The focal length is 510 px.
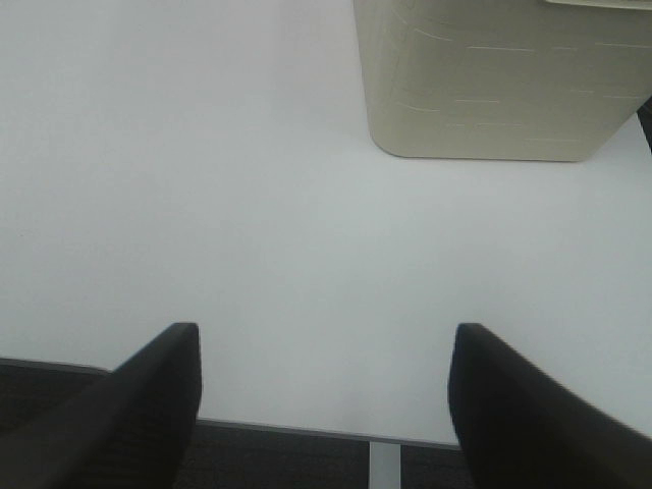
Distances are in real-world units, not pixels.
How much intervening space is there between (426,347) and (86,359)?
0.683 ft

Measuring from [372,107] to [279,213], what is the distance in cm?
11.3

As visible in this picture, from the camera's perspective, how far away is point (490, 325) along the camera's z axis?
0.34 m

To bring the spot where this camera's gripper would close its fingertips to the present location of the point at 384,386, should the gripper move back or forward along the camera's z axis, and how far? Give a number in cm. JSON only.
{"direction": "forward", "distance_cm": 18.9}

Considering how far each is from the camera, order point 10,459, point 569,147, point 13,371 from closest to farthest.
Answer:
1. point 10,459
2. point 13,371
3. point 569,147

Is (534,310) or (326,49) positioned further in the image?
(326,49)

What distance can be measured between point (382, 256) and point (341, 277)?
0.120ft

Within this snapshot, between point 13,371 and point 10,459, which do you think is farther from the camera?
point 13,371

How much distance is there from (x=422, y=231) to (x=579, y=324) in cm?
12.3

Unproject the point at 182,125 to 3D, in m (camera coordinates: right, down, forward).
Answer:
(-0.123, -0.087, 0.438)

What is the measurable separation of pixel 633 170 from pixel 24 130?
51.7cm

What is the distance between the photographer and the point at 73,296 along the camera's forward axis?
0.33 m

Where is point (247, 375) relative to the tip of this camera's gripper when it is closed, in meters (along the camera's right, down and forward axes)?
(-0.048, 0.058, 0.187)

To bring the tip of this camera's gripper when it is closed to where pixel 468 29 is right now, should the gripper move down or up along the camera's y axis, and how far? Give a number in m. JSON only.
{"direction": "up", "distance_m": 0.147}

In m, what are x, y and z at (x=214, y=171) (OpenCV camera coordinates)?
(-0.090, -0.045, 0.410)

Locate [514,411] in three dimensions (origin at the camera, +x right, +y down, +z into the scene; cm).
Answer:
(3.1, 3.0, 8.5)

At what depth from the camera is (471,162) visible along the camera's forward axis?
0.44m

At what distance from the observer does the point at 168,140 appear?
16.80 inches

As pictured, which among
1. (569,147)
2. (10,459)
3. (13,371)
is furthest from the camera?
(569,147)

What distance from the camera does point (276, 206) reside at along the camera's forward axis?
393 mm

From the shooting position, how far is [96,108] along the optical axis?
441mm

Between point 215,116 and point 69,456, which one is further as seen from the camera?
point 215,116

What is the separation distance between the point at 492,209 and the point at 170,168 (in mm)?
259

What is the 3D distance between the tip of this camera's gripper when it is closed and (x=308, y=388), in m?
0.20

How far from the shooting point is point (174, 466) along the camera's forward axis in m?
0.10

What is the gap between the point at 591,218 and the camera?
412 millimetres

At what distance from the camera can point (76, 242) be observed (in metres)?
0.36
